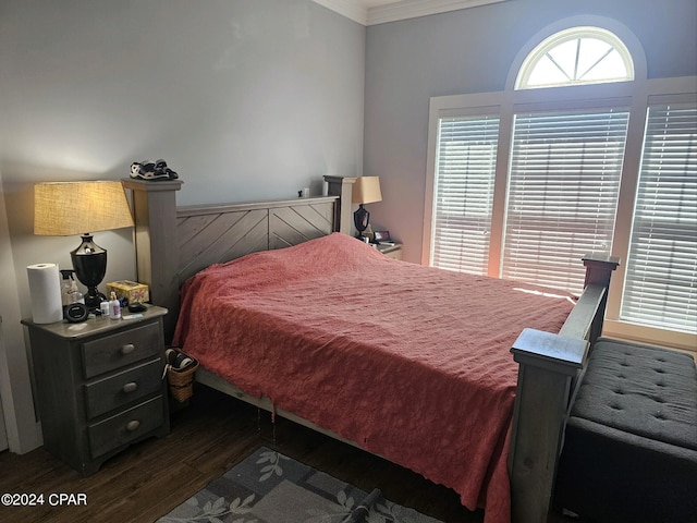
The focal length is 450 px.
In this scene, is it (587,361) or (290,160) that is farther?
(290,160)

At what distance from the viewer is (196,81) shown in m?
2.86

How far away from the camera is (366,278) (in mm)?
3137

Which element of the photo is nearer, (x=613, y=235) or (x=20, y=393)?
(x=20, y=393)

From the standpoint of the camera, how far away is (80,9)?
2.23 meters

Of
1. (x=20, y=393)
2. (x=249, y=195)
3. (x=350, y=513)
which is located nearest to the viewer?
(x=350, y=513)

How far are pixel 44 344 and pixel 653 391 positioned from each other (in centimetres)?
268

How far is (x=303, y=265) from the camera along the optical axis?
10.2 feet

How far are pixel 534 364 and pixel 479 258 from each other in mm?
2884

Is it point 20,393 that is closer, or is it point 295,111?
point 20,393

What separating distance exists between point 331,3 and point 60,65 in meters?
2.48

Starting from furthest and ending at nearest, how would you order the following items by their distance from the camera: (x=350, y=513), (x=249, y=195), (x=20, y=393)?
(x=249, y=195) > (x=20, y=393) > (x=350, y=513)

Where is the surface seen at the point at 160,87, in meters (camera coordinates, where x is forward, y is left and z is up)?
(2.65, 1.11, 1.02)

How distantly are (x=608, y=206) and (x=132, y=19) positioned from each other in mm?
3550

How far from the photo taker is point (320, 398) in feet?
6.56

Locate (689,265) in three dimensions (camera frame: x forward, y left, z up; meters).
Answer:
(3.36, -2.55, -0.03)

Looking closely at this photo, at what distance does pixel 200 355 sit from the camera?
2459 millimetres

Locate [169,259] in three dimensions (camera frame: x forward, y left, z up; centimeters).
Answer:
(255, 101, 1)

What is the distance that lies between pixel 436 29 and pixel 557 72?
113 centimetres

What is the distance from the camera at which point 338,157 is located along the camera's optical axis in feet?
14.1

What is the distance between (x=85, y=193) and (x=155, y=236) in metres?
0.48

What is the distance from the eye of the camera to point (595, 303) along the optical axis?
2.29 metres

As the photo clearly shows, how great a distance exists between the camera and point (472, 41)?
393cm
